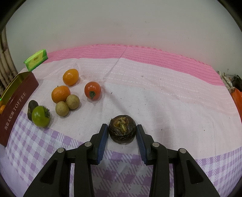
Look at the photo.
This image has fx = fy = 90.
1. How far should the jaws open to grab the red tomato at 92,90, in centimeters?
About 2.9cm.
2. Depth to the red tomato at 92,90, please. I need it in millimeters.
About 143mm from the camera.
